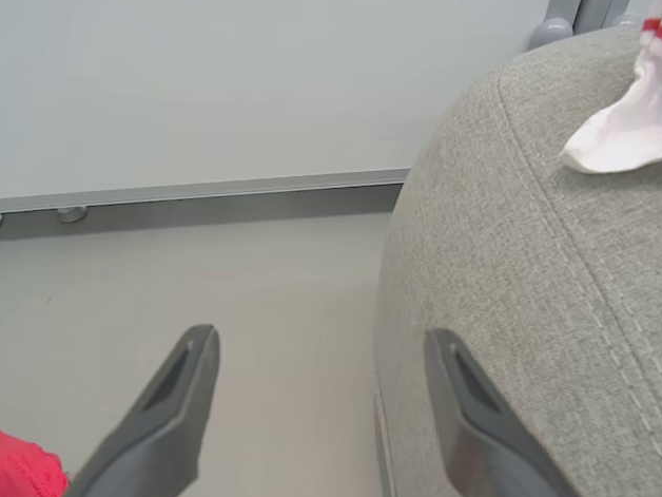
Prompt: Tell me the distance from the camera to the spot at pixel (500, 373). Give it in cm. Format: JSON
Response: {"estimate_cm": 17.1}

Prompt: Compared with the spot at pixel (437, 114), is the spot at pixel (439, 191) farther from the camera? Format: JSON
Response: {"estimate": false}

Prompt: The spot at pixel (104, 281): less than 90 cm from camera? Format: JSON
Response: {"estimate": true}

